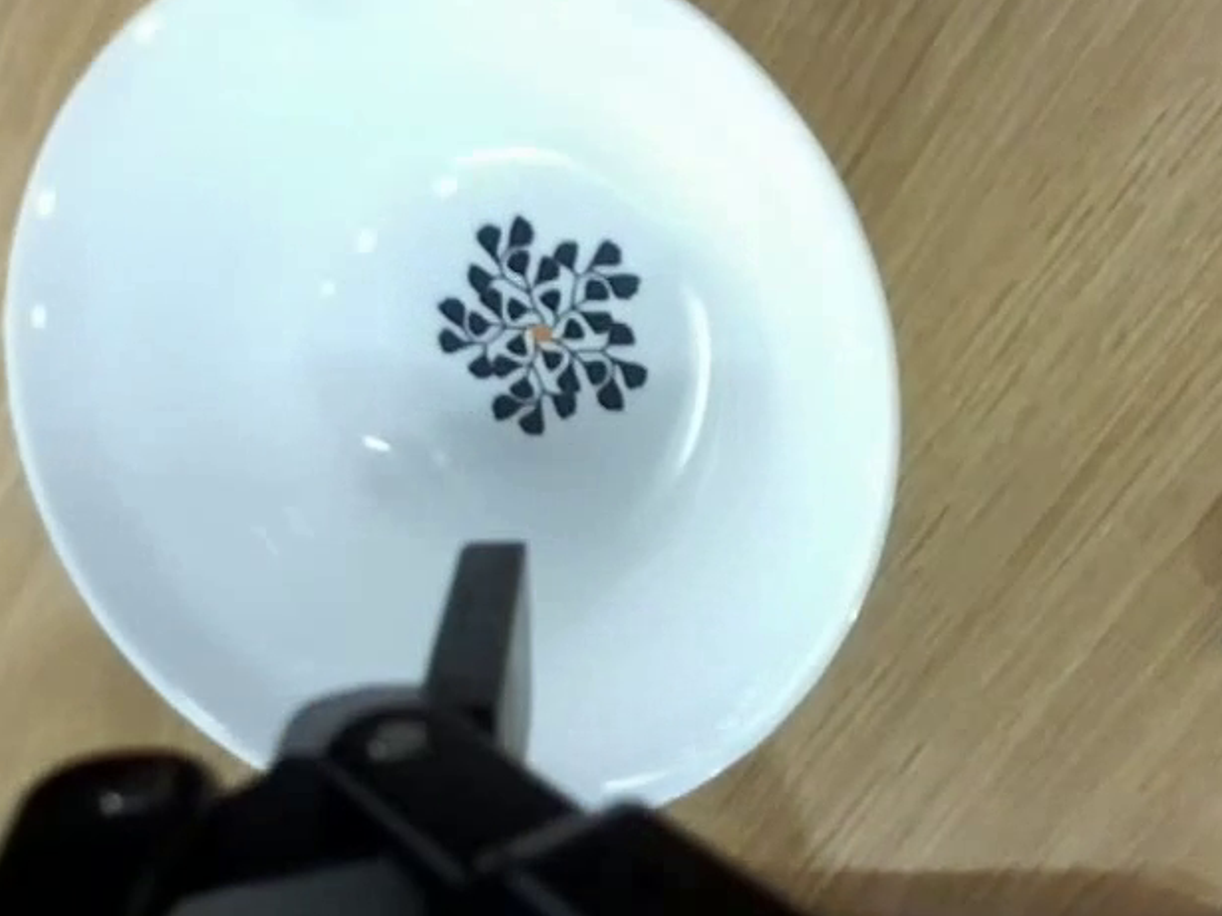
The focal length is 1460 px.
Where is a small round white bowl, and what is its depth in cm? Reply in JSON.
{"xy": [442, 285], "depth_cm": 27.6}
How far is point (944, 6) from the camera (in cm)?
25.2
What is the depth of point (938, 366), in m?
0.270
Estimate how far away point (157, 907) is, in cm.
9.5
